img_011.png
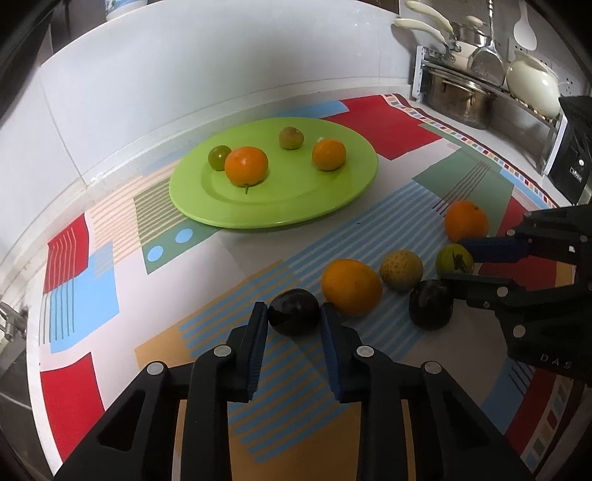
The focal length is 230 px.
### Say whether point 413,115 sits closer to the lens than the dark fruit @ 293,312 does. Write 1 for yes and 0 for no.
0

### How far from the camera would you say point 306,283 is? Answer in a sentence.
Relative to the camera, point 306,283 sits at a depth of 14.5 cm.

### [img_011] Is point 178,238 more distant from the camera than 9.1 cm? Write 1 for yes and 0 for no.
1

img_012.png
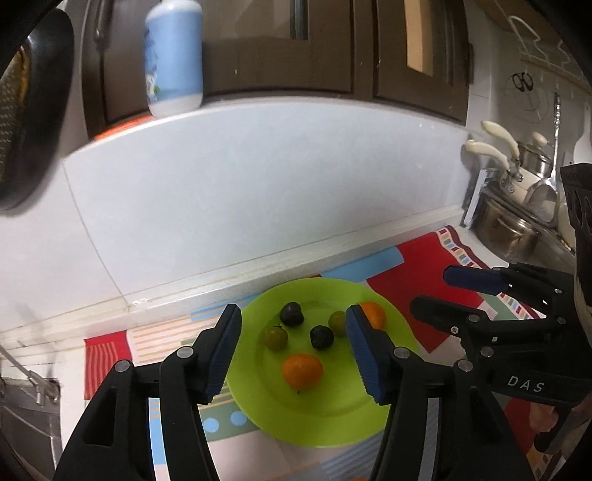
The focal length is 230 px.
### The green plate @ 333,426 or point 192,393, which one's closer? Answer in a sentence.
Point 192,393 and the green plate @ 333,426 differ in depth, and the closer of them is point 192,393.

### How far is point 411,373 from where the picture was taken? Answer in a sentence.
The estimated depth of point 411,373 from the camera is 6.3 cm.

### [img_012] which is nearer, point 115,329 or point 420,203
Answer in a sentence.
Checking point 115,329 against point 420,203, the one with less depth is point 115,329.

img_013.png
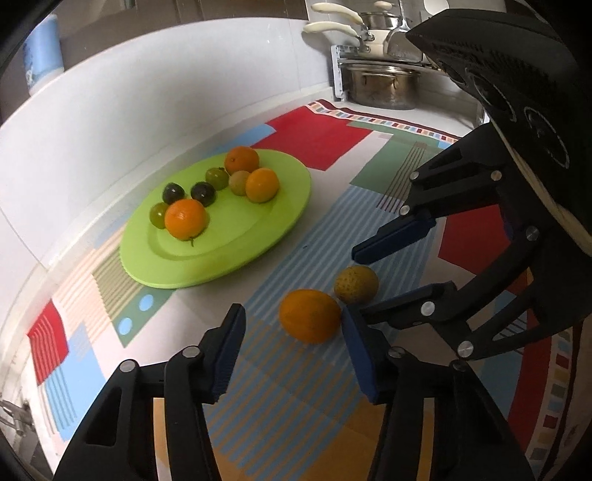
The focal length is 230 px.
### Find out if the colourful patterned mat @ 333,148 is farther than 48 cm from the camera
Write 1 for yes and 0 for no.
0

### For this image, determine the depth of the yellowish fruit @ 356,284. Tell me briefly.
The yellowish fruit @ 356,284 is at a depth of 12.9 cm.

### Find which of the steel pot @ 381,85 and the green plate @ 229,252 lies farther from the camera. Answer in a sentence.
From the camera's viewpoint, the farther of the steel pot @ 381,85 and the green plate @ 229,252 is the steel pot.

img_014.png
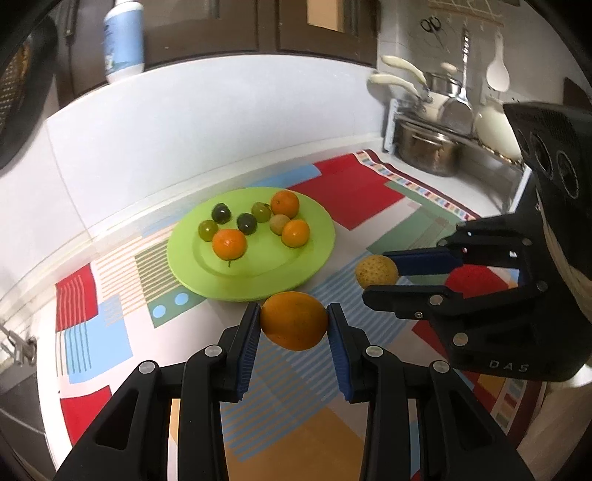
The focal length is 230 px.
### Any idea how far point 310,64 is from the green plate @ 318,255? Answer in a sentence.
A string stretched from point 310,64 to the green plate @ 318,255 would measure 35.4 cm.

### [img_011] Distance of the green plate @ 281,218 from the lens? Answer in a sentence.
The green plate @ 281,218 has a depth from the camera of 15.8 cm.

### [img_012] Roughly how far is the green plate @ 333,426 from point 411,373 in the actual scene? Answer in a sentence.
The segment joining the green plate @ 333,426 and point 411,373 has a length of 15.9 cm.

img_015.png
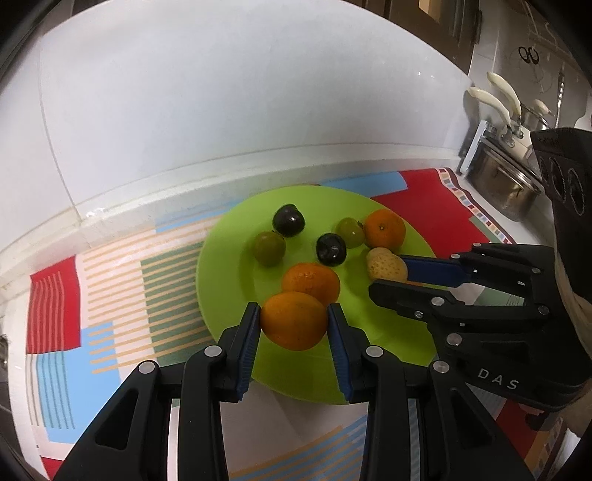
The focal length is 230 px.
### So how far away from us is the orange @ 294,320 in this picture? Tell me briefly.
The orange @ 294,320 is at a depth of 10.3 cm.

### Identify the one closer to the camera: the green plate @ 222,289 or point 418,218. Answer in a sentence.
When the green plate @ 222,289 and point 418,218 are compared by distance to the camera, the closer is the green plate @ 222,289.

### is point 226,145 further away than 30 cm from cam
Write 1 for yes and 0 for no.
0

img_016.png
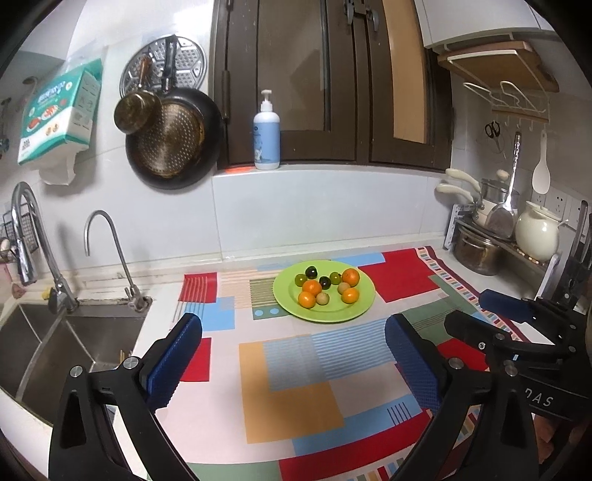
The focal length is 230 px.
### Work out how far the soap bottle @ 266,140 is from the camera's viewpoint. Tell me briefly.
The depth at the soap bottle @ 266,140 is 44.6 cm.

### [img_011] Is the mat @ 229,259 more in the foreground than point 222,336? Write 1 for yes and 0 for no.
0

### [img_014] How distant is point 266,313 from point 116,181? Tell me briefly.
Going straight from point 116,181 to point 266,313 covers 29.7 cm.

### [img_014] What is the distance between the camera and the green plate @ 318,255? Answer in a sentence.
Measured from the camera, the green plate @ 318,255 is 25.5 cm away.

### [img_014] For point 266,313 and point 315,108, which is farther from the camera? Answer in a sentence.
Between point 266,313 and point 315,108, the one lying at greater depth is point 315,108.

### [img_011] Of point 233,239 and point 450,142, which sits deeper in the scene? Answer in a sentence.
Of point 233,239 and point 450,142, the one with the larger depth is point 450,142.

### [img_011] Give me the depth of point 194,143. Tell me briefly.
Point 194,143 appears at a camera distance of 26.2 cm.

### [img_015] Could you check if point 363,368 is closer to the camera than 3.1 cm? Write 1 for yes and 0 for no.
0

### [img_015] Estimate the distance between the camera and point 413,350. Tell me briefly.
The distance from the camera to point 413,350 is 13.7 cm.

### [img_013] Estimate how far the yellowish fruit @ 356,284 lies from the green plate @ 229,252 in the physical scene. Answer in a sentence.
The estimated distance from the yellowish fruit @ 356,284 to the green plate @ 229,252 is 9.9 cm.

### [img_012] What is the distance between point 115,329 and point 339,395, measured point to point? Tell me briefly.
The straight-line distance between point 115,329 and point 339,395 is 29.5 cm.

